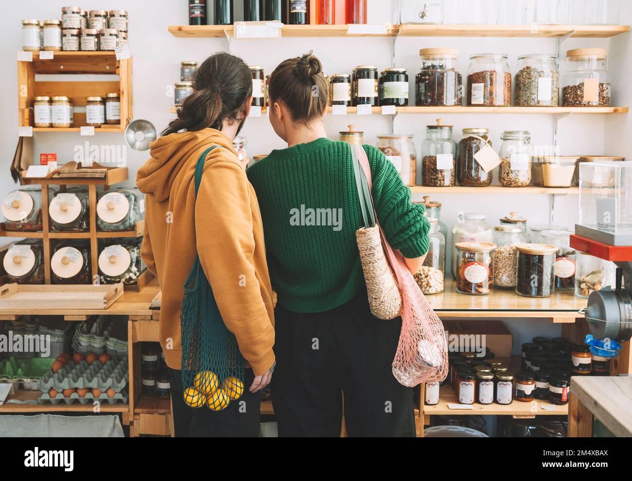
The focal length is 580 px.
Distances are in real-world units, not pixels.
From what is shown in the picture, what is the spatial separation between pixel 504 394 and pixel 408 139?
43.5 inches

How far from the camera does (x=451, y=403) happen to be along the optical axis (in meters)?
2.25

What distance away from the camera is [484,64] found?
245 centimetres

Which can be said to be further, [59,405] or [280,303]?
[59,405]

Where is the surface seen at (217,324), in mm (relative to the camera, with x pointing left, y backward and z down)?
(231, -1366, 197)

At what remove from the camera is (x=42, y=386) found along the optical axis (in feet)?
7.30

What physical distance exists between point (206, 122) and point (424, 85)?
1350mm

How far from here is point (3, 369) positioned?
7.63ft

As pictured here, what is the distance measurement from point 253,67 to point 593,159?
58.0 inches

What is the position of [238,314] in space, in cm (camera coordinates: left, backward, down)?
(18, -132, 17)

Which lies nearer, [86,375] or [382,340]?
[382,340]

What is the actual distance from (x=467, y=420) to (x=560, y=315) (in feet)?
2.35

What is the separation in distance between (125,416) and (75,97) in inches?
56.2

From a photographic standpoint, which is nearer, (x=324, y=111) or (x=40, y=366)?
(x=324, y=111)

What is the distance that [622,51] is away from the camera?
2.50m

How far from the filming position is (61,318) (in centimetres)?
252

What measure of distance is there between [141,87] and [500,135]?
164cm

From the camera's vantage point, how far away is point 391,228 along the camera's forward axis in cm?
146

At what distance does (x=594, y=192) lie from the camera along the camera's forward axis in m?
1.52

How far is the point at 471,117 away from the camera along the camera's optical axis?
2.63 m

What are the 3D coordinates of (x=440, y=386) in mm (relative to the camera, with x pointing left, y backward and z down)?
(-513, -2402, 602)
